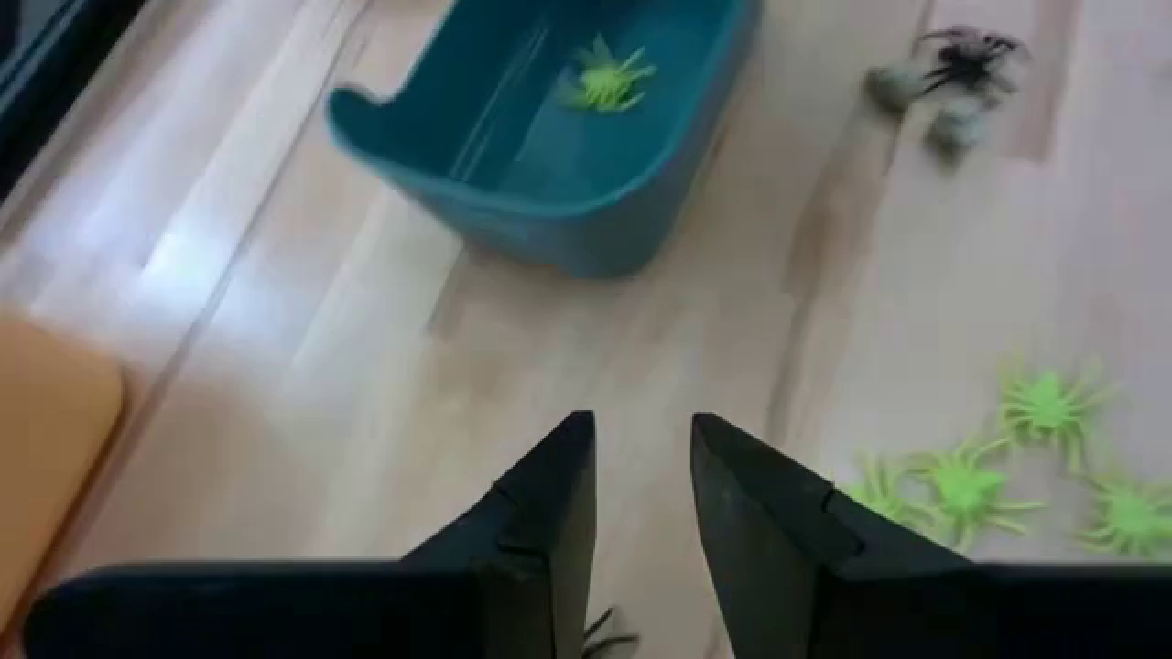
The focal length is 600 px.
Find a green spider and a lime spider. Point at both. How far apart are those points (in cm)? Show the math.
Green spider: at (965, 486), depth ≈ 15.5 cm
Lime spider: at (1048, 405), depth ≈ 15.8 cm
Difference across the image ≈ 3.2 cm
Depth difference = 15.8 − 15.5 = 0.3 cm
Distance = √(difference across the image² + depth difference²) = √(3.2² + 0.3²) = 3.2 cm
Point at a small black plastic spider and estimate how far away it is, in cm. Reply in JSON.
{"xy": [975, 54], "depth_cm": 19.6}
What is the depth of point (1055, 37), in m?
0.195
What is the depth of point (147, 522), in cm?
19.9
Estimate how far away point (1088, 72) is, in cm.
18.8
